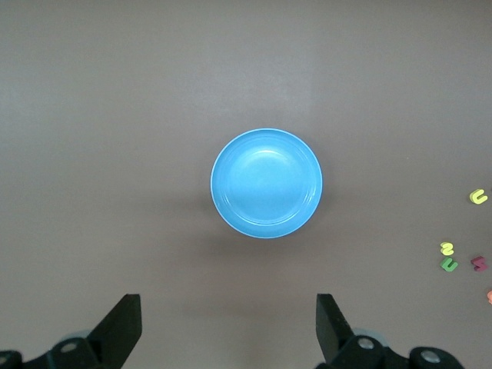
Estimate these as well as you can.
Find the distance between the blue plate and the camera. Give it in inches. About 21.3 in
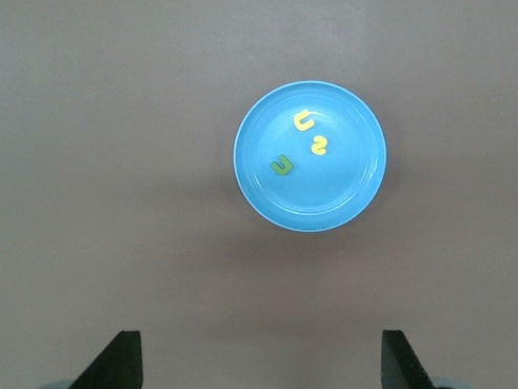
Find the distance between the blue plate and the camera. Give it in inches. About 21.3 in
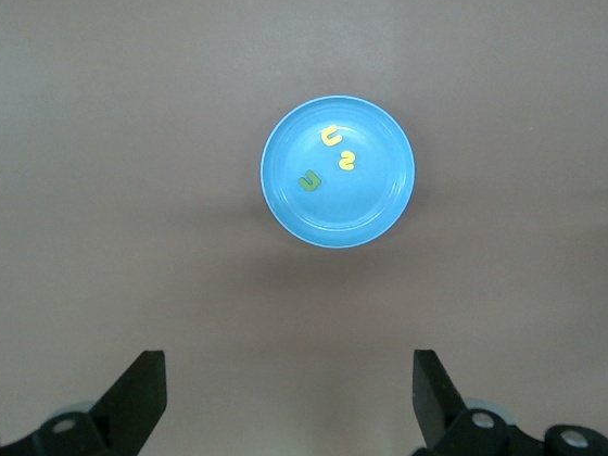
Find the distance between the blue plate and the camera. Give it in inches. About 21.8 in
